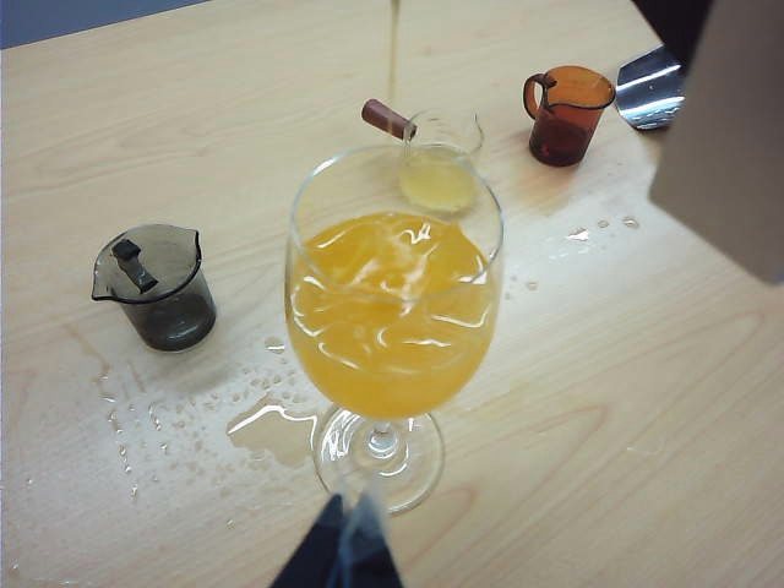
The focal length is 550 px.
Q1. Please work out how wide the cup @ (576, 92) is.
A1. 0.072 m

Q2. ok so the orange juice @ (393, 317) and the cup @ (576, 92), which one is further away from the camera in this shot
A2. The cup

